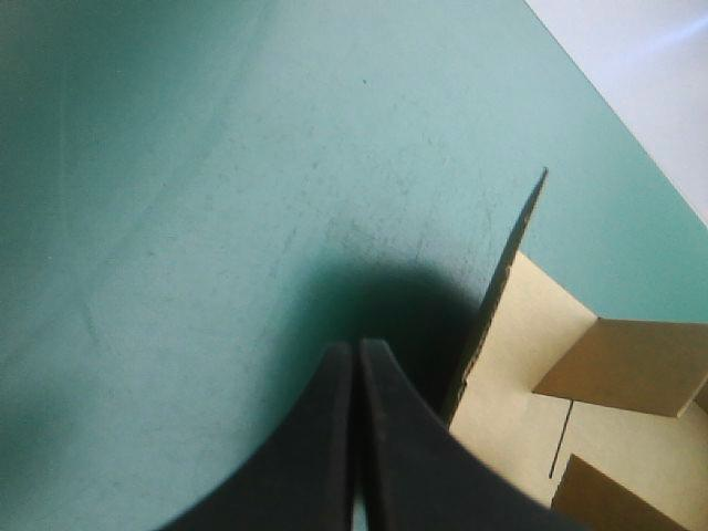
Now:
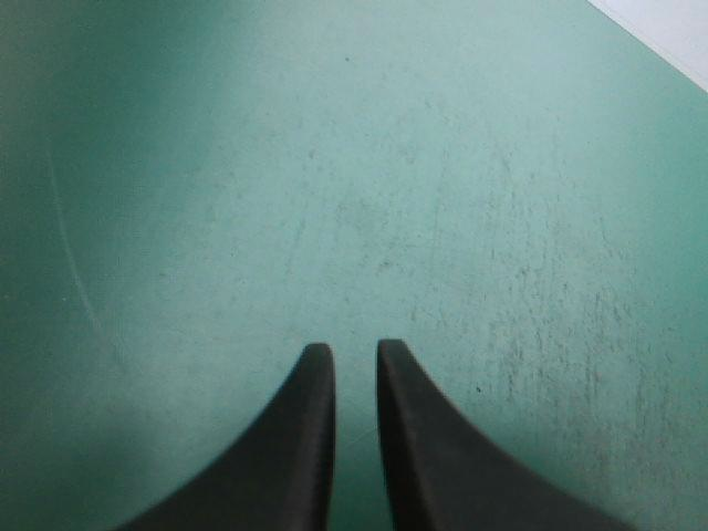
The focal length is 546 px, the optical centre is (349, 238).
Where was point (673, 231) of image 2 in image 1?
[622, 308]
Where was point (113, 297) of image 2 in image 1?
[98, 265]
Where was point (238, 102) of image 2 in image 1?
[256, 99]
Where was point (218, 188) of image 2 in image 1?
[221, 179]
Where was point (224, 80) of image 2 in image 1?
[247, 75]
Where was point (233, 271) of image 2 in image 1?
[220, 264]
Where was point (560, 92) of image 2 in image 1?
[548, 157]
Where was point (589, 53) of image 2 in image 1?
[579, 126]
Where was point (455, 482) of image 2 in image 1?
on the gripper
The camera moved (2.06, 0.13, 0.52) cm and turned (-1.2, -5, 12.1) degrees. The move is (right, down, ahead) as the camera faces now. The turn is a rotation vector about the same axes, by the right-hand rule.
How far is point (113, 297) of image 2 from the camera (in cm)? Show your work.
Same point in image 1: (98, 265)
Lens distortion: small
Without the rotation = (98, 265) rotated by (1.2, 5, -12.1) degrees = (163, 298)
Shift in x = 163 - 113 = 50 px
Pixels from centre = 163 - 349 = -186 px
Depth = (focal length · move right - pixels from centre · move ahead) / shift = (546 · 2.06 - (-186) · 0.52) / 50 = (1124.76 - (-96.72)) / 50 = 1221.48 / 50 = 24.4 cm
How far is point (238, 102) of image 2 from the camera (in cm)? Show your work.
Same point in image 1: (256, 99)
Lens distortion: small
Without the rotation = (256, 99) rotated by (1.2, 5, -12.1) degrees = (276, 106)
Shift in x = 276 - 238 = 38 px
Pixels from centre = 276 - 349 = -73 px
Depth = (focal length · move right - pixels from centre · move ahead) / shift = (546 · 2.06 - (-73) · 0.52) / 38 = (1124.76 - (-37.96)) / 38 = 1162.72 / 38 = 30.6 cm
